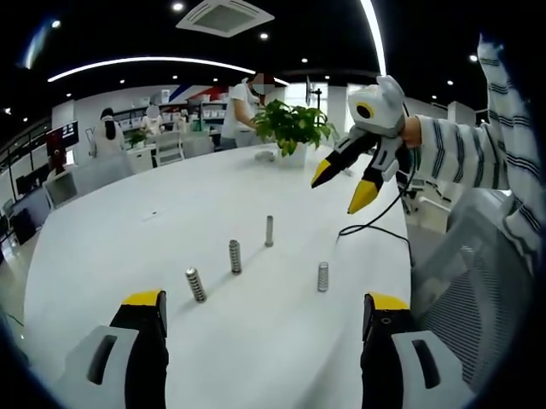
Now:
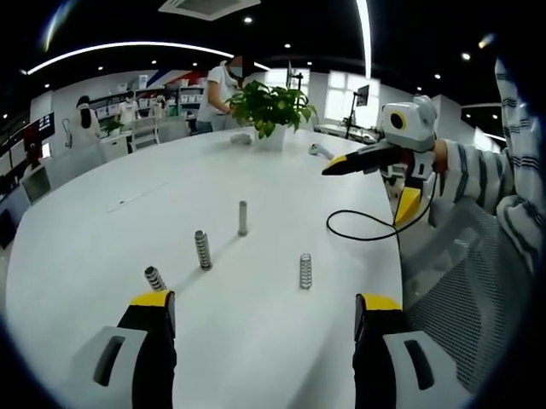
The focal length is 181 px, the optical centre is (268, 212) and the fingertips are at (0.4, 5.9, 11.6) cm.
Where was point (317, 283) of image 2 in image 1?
[333, 288]
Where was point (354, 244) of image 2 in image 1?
[368, 254]
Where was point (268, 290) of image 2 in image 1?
[290, 293]
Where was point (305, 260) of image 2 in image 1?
[323, 267]
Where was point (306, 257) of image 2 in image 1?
[324, 265]
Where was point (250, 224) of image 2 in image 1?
[275, 236]
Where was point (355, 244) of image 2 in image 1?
[369, 254]
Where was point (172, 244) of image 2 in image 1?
[203, 253]
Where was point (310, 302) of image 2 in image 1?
[326, 305]
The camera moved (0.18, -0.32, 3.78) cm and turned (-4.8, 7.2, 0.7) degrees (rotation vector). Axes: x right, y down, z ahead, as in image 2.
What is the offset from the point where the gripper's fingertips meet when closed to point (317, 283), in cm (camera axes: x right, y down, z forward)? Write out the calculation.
Match in image 1: (333, 288)
Lens distortion: too large to triangulate
Depth ≈ 21.6 cm
Right of the camera ≈ 6.4 cm
Down from the camera ≈ 9.3 cm
Offset = (right, down, depth) - fingertips = (6.4, 9.3, 21.6) - (0.4, 5.9, 11.6) = (6.0, 3.4, 10.0) cm
Between the fingers? no
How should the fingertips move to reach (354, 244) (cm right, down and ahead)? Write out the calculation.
Match in image 1: (368, 254)
Lens distortion: too large to triangulate
Depth ≈ 28.7 cm
Right of the camera ≈ 15.1 cm
Down from the camera ≈ 5.6 cm
Offset = (right, down, depth) - fingertips = (15.1, 5.6, 28.7) - (0.4, 5.9, 11.6) = (14.7, -0.3, 17.1) cm
Between the fingers? no
